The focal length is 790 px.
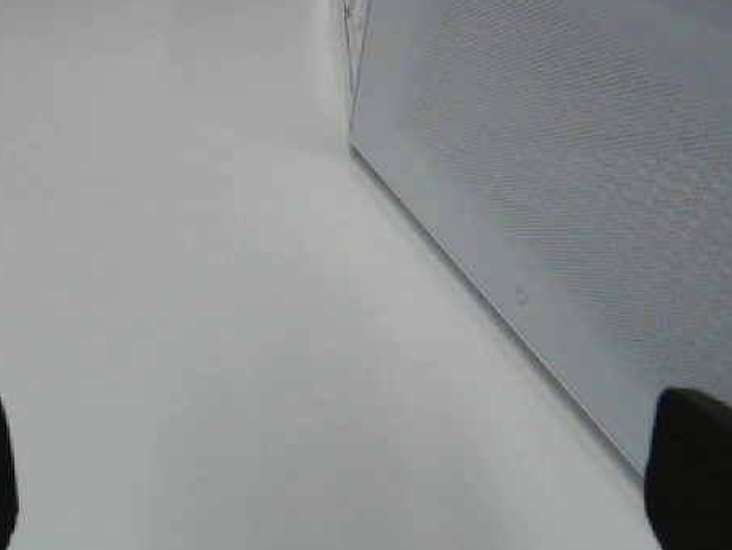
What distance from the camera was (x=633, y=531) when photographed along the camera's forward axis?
0.38 m

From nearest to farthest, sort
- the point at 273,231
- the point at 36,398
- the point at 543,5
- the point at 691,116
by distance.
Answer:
1. the point at 691,116
2. the point at 543,5
3. the point at 36,398
4. the point at 273,231

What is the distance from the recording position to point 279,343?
0.42m

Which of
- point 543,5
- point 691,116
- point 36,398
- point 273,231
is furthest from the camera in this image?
point 273,231

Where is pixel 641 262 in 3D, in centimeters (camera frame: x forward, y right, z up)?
(34.2, 11.7, 0.6)

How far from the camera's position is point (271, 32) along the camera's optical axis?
61.8 cm

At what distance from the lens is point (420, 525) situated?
368 millimetres

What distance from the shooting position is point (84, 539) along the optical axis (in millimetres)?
342

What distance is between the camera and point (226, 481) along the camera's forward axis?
0.37 m

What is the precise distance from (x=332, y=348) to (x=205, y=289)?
8.0 centimetres

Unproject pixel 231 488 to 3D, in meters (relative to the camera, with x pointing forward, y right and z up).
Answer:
(0.366, -0.062, -0.098)

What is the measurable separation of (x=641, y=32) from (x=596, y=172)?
0.07 metres

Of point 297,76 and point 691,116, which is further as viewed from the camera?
point 297,76

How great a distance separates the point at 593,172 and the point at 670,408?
0.802 feet

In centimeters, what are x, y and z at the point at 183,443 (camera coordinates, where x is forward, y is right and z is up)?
(37.8, -8.7, -8.0)

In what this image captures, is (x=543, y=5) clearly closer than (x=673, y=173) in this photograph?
No

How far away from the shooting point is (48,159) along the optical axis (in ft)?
1.62

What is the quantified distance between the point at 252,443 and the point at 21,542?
0.11 meters

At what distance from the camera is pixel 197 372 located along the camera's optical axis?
40.5cm

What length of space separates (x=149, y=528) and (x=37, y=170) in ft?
0.82

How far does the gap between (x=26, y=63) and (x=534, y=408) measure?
419 millimetres

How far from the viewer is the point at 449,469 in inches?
15.32

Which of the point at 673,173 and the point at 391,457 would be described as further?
the point at 391,457
